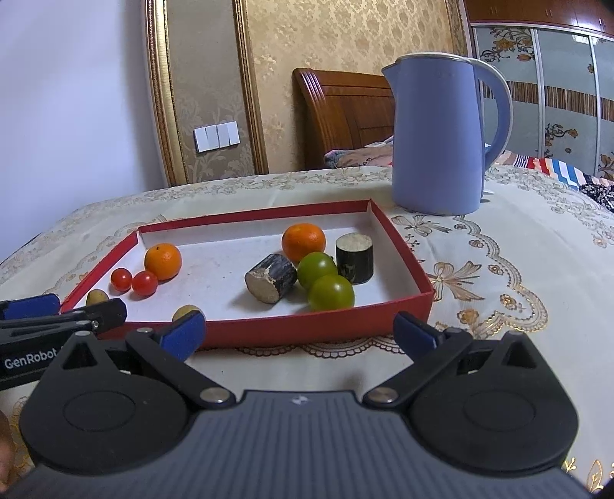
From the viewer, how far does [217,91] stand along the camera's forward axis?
3.063ft

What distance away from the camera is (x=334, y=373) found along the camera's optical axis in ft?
0.558

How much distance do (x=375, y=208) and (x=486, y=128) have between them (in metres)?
3.531

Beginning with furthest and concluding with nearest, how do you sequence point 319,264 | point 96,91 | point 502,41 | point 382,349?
1. point 502,41
2. point 96,91
3. point 319,264
4. point 382,349

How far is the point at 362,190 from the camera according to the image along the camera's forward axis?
1.617 ft

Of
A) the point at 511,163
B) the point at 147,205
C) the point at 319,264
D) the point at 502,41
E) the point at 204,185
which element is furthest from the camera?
the point at 502,41

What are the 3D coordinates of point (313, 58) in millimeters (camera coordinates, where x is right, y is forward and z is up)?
(68, 1183, 903)

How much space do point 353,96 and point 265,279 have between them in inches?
53.25

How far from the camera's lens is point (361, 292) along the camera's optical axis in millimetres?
238

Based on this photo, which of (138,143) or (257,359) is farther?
(138,143)

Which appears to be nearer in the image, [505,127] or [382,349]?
[382,349]

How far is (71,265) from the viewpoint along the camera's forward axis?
1.154 feet

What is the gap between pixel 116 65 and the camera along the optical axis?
728 millimetres

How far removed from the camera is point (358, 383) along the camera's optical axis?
0.160 metres

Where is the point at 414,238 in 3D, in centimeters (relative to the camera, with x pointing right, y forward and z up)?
(13.3, 31.4, 0.7)

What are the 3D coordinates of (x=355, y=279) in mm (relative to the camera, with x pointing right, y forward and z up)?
(49, 246, -30)

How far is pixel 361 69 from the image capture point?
1.381 metres

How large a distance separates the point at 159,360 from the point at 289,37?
1407mm

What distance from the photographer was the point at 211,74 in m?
0.895

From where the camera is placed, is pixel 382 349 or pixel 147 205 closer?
pixel 382 349

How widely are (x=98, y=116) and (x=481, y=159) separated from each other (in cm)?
111.7

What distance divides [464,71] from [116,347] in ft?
1.469

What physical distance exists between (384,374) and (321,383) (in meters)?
0.041
